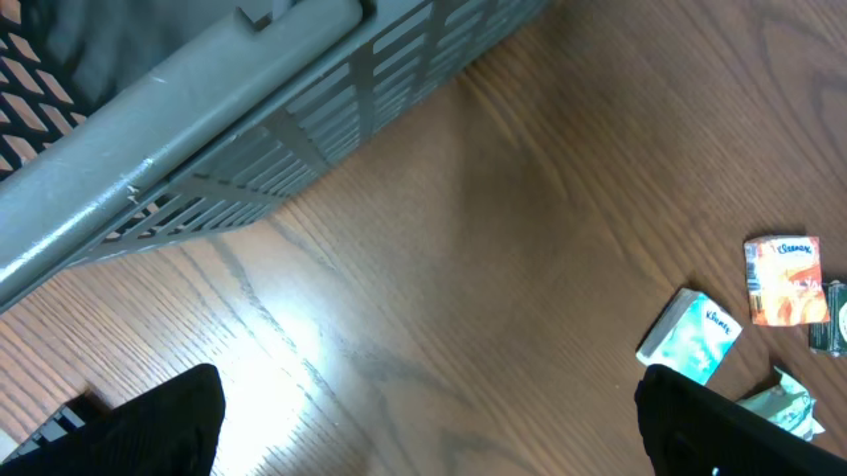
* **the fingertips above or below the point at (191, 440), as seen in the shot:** above
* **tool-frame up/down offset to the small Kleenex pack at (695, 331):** down 14.8 centimeters
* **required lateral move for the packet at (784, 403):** right
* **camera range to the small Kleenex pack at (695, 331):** 34.7 centimeters
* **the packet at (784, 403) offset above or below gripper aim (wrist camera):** down 20.9 centimeters
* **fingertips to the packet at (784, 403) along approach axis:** 18.9 centimeters
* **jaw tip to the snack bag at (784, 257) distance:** 39.5 centimeters
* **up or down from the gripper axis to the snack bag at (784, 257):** down
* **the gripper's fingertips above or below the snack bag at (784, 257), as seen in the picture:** below
